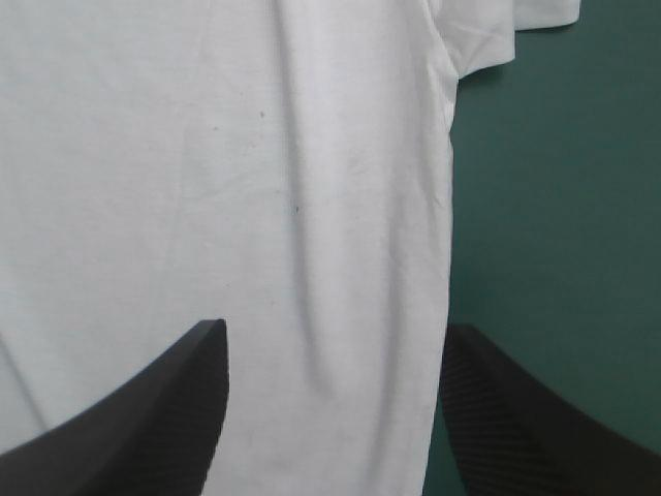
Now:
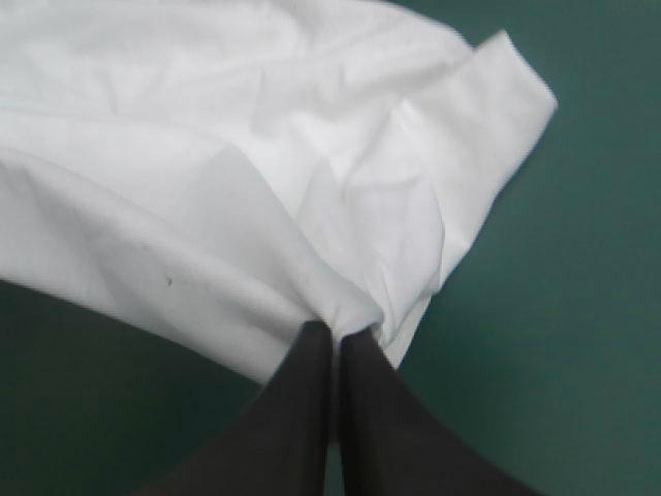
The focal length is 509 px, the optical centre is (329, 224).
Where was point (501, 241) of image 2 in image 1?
out of view
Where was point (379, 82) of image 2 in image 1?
out of view
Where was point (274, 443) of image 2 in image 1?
on the gripper
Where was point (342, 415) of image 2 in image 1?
on the gripper
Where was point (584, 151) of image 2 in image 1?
out of view
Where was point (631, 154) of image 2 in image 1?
out of view
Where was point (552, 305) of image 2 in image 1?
out of view
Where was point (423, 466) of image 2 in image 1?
on the gripper
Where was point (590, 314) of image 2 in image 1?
out of view
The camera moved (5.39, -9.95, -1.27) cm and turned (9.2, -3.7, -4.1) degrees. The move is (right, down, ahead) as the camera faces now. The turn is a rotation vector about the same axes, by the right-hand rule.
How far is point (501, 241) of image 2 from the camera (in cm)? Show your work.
Same point in image 1: out of view, so can't triangulate
Depth: about 26.2 cm
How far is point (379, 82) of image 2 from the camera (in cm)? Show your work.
Same point in image 1: out of view, so can't triangulate
Depth: about 28.0 cm
